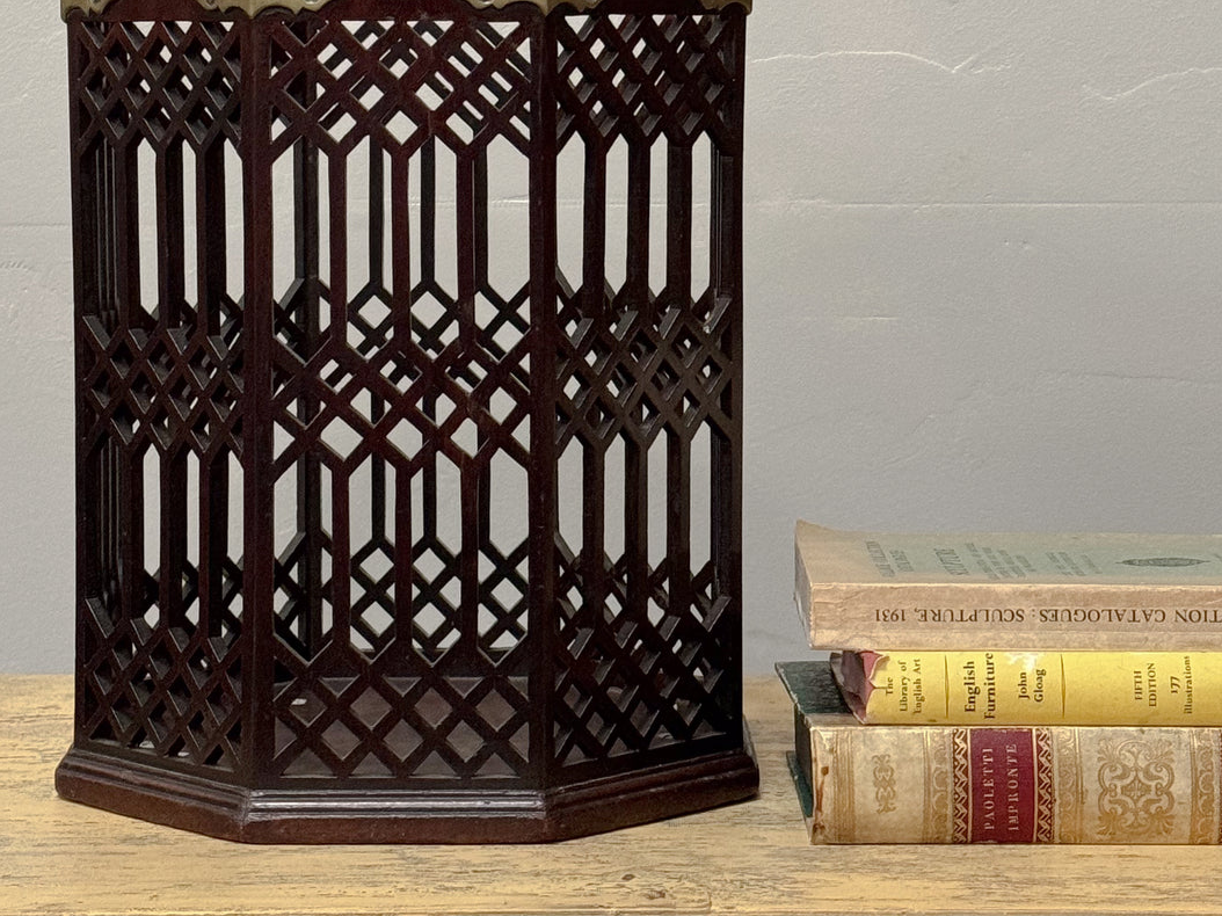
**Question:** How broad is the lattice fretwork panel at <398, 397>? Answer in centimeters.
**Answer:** Best guess: 13.0 cm.

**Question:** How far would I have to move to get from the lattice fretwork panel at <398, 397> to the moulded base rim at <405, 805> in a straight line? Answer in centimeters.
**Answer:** 19.8 cm

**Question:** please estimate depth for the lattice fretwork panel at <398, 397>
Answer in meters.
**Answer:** 1.348 m.

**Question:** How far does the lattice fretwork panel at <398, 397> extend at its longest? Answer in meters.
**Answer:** 0.382 m end to end.

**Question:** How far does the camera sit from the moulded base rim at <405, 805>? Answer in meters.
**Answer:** Estimated at 1.359 m.

